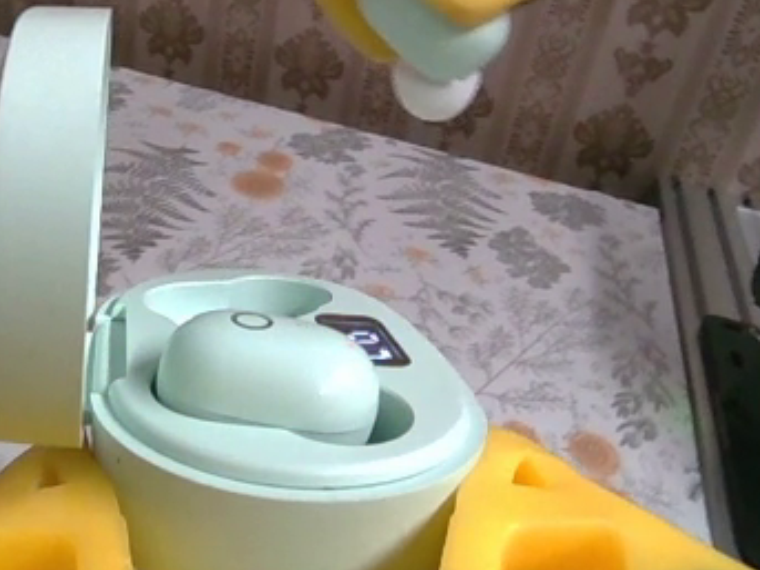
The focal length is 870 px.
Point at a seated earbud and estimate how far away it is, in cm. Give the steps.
Location: (244, 367)
Edge pixels: (165, 353), (378, 392)
Size in pixels = √((378 - 165)² + (392 - 353)²) = 217 px
Real size ≈ 2.0 cm
Depth = focal length × real size / size in pixels = 870 × 2.0 / 217 = 8.0 cm
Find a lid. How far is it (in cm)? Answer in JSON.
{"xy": [47, 278], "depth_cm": 7.3}
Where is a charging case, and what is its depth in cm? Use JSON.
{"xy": [264, 526], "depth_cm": 6.9}
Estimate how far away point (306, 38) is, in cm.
80.6
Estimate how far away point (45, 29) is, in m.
0.081
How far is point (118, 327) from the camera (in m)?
0.088
